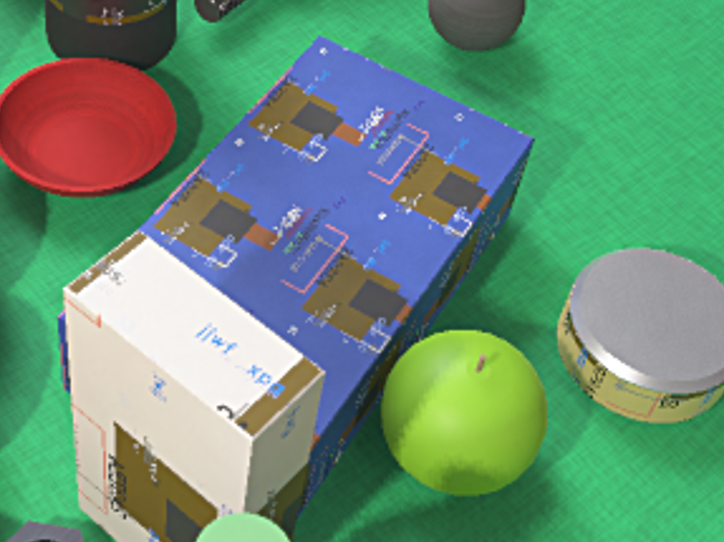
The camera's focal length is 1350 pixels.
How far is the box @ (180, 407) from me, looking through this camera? About 46.1 cm.
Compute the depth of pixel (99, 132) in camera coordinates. About 72.5 cm.
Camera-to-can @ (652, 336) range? About 64.9 cm.
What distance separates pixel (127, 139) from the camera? About 72.5 cm.
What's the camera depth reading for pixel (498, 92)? About 78.9 cm.
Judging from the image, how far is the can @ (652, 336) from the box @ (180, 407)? About 27.4 cm.
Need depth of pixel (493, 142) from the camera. About 67.9 cm.
